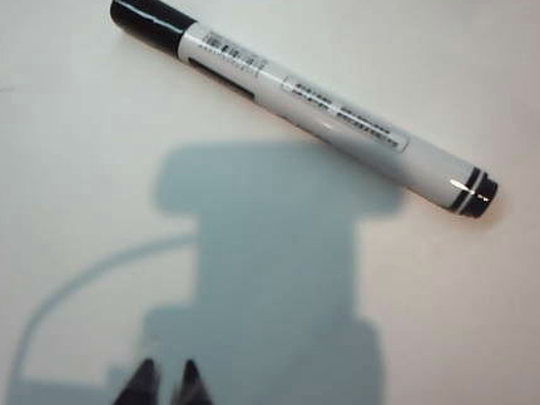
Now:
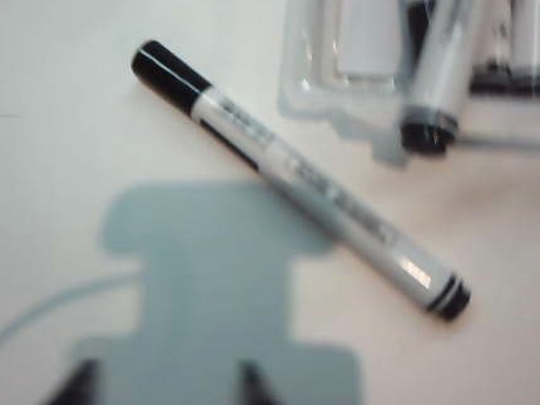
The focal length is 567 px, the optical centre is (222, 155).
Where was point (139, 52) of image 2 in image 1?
[116, 1]
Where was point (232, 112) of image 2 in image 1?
[219, 46]
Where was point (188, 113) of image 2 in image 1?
[175, 54]
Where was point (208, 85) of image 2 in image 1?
[192, 23]
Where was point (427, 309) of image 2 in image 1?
[452, 211]
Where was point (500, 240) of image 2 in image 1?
[523, 125]
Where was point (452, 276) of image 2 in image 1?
[475, 170]
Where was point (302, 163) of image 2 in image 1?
[299, 83]
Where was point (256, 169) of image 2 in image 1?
[253, 99]
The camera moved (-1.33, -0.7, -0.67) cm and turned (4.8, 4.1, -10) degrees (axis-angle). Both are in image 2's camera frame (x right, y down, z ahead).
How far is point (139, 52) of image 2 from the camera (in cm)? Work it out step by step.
Match in image 1: (116, 1)
Lens distortion: small
Corrected for the turn = (116, 1) rotated by (-4.8, -4.1, 10) degrees = (100, 30)
Disparity in x = 100 - 139 = -39 px
Pixels from centre = 100 - 222 = -122 px
Depth = (focal length * move right - pixels from centre * move ahead) / disparity = (567 * (-1.33) - (-122) * (-0.67)) / (-39) = (-754.11 - 81.74) / (-39) = -835.85 / (-39) = 21.4 cm
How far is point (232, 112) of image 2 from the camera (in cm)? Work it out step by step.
Match in image 1: (219, 46)
Lens distortion: small
Corrected for the turn = (219, 46) rotated by (-4.8, -4.1, 10) degrees = (194, 92)
Disparity in x = 194 - 232 = -38 px
Pixels from centre = 194 - 222 = -28 px
Depth = (focal length * move right - pixels from centre * move ahead) / disparity = (567 * (-1.33) - (-28) * (-0.67)) / (-38) = (-754.11 - 18.76) / (-38) = -772.87 / (-38) = 20.3 cm
